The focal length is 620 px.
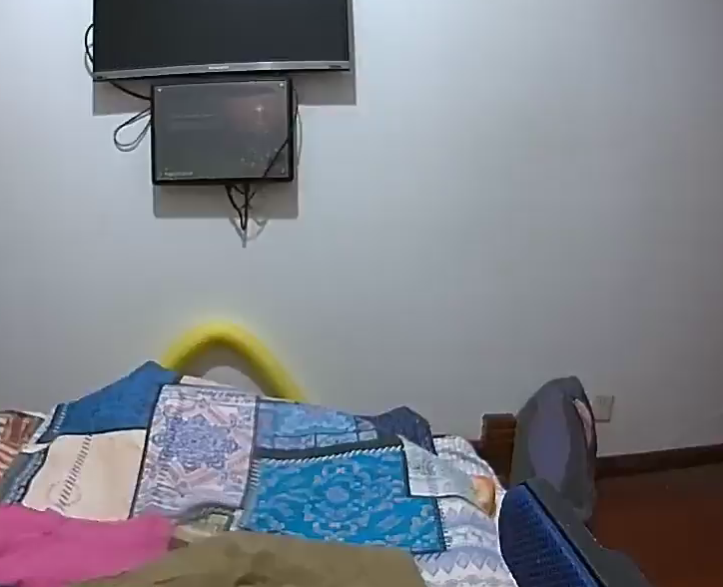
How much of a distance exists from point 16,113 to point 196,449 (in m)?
1.323

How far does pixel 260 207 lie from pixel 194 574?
4.354 ft

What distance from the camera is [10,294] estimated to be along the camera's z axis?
166.6 cm

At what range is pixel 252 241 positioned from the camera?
5.681ft

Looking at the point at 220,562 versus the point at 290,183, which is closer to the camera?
the point at 220,562

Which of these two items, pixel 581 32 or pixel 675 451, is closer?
pixel 581 32

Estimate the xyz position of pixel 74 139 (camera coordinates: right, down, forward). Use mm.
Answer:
(-827, -466, 1633)

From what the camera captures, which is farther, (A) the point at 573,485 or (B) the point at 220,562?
(A) the point at 573,485

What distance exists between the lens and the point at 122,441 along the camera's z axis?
0.884m

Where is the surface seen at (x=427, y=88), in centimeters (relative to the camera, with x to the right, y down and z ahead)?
(20.7, -58.8, 171.3)

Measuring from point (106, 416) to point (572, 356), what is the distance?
57.39 inches

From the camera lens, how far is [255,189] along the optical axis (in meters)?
1.710

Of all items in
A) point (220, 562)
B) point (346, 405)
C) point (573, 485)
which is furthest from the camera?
point (346, 405)

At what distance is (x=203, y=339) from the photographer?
1.737m

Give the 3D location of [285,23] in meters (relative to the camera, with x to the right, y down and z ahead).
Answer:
(-0.185, -0.747, 1.583)

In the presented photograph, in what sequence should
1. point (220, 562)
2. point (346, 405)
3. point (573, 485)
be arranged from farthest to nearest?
1. point (346, 405)
2. point (573, 485)
3. point (220, 562)

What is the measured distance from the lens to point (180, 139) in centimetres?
159.9

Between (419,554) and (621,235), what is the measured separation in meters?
1.500

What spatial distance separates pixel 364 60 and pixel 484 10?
0.410 meters

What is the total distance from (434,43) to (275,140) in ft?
1.834

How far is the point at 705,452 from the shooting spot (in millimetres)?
2043

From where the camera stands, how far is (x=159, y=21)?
154.2 cm

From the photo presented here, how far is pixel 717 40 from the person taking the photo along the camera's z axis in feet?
5.874
